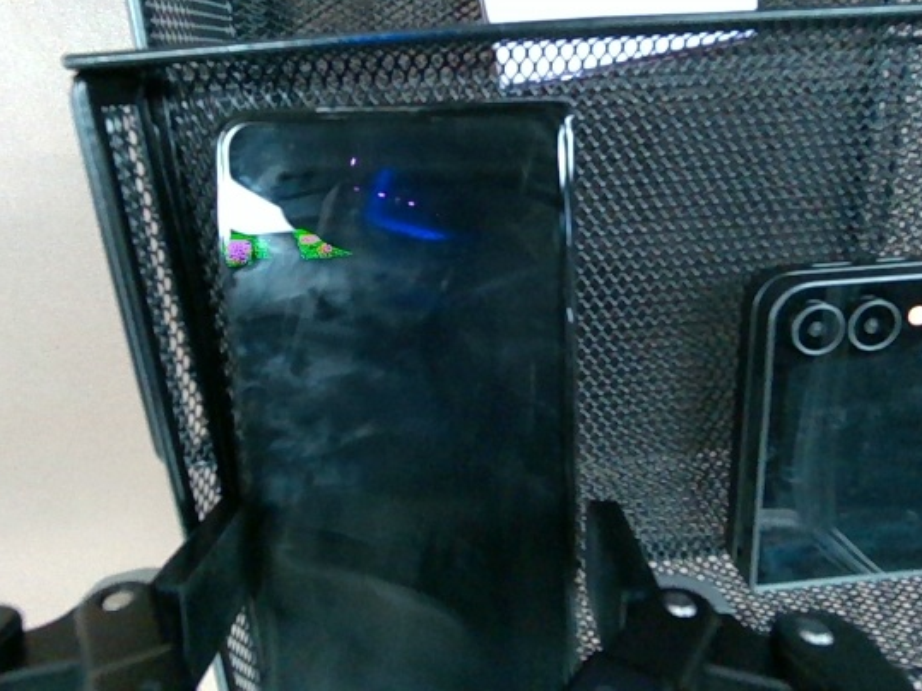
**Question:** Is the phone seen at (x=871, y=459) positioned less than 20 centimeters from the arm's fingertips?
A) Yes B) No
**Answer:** A

